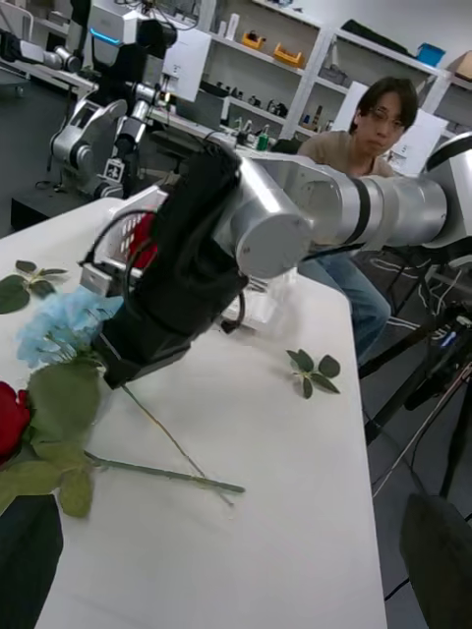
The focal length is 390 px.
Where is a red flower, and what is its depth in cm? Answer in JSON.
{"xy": [14, 416], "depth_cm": 37.4}
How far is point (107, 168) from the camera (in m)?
1.91
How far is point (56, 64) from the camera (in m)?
1.89
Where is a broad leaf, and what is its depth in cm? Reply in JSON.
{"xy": [76, 492], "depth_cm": 37.8}
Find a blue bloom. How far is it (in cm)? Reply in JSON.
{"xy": [61, 326], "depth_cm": 42.6}
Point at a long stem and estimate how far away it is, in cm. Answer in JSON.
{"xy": [147, 414], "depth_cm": 50.2}
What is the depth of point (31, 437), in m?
0.39
